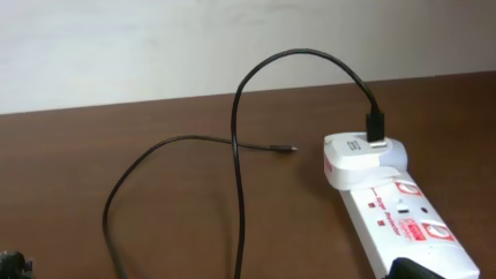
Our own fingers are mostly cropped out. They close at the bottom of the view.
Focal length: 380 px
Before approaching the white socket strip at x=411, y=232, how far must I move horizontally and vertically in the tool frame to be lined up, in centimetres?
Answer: 15.7 cm right, then 11.9 cm down
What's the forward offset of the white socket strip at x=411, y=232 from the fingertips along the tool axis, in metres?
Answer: 0.164 m
